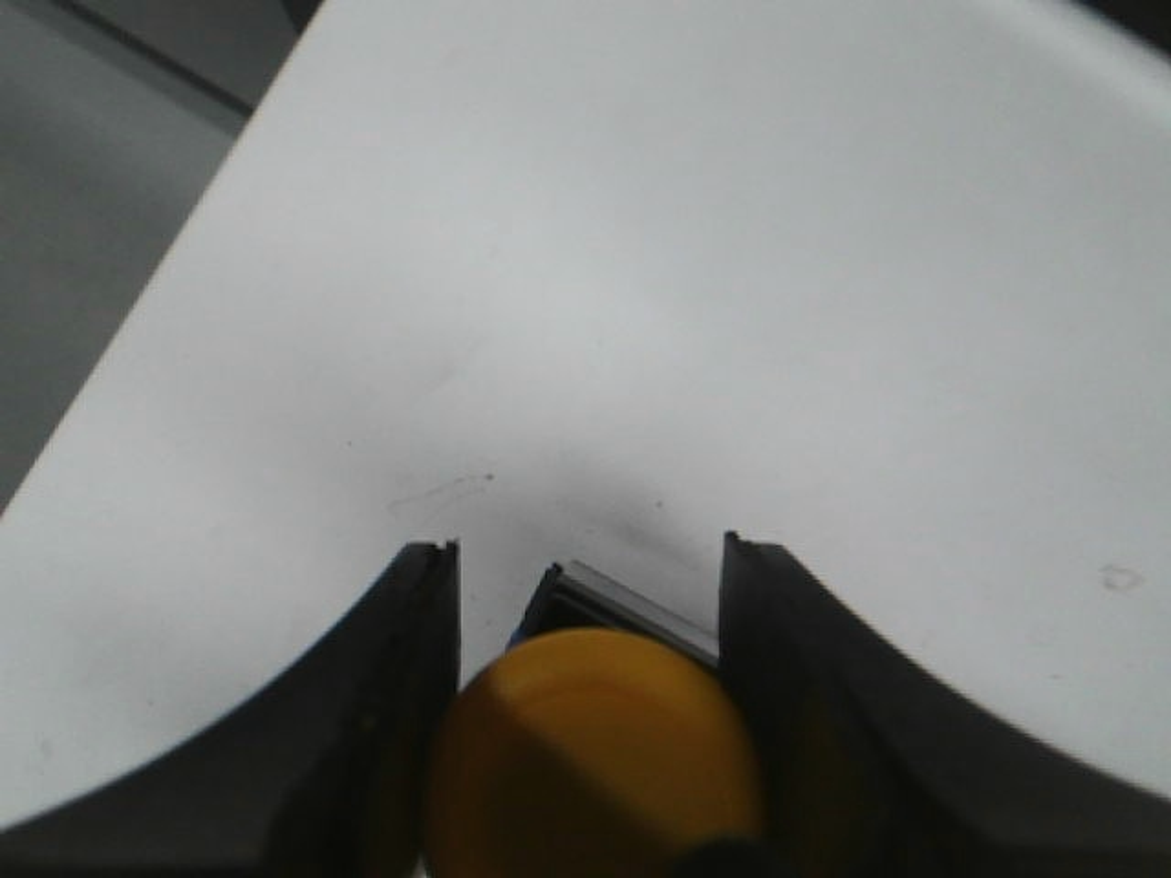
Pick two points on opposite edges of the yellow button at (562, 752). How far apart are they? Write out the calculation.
Physical span ≈ 3.6 cm
Edges: (438, 752), (751, 752)
Span in the image = 751 - 438 = 313 px
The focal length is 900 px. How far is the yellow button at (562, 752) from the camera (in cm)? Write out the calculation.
Depth = focal length * physical span / span in the image = 900 * 3.6 / 313 = 10.4 cm
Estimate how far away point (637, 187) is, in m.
0.22
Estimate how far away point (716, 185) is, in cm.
21.8
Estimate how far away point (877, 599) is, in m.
0.21
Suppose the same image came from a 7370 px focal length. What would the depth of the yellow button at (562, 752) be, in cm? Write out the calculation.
Depth = focal length * physical span / span in the image = 7370 * 3.6 / 313 = 84.8 cm
